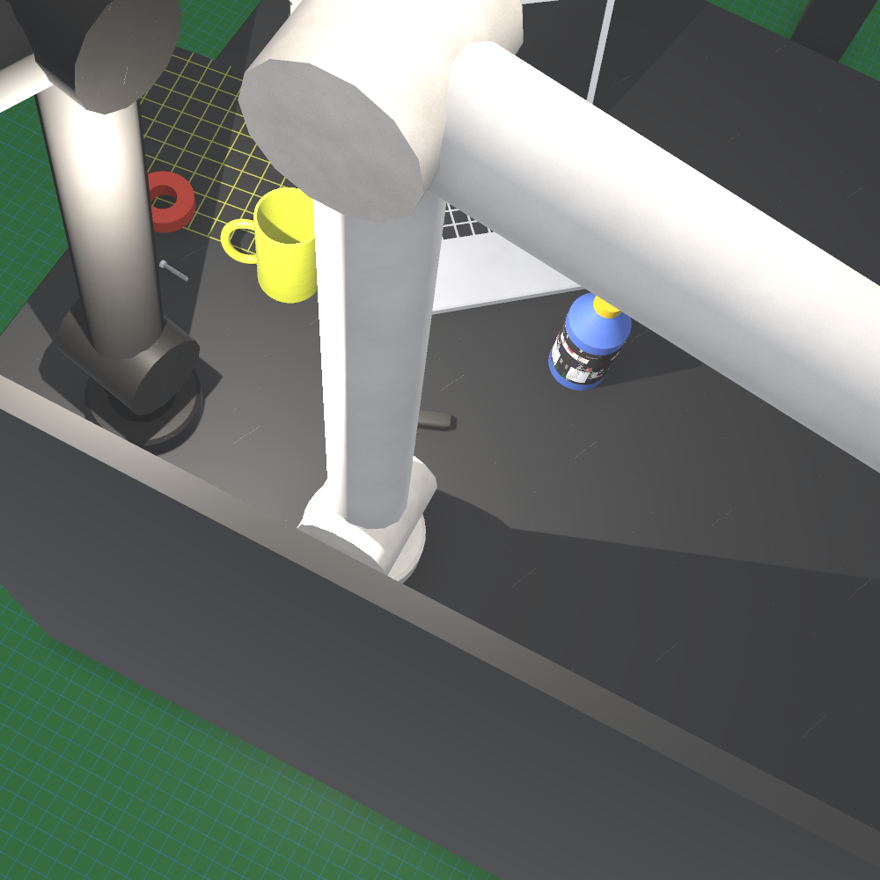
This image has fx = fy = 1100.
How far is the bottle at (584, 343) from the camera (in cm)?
113.5
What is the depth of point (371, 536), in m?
0.977
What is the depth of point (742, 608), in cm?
114.1
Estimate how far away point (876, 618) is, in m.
1.155
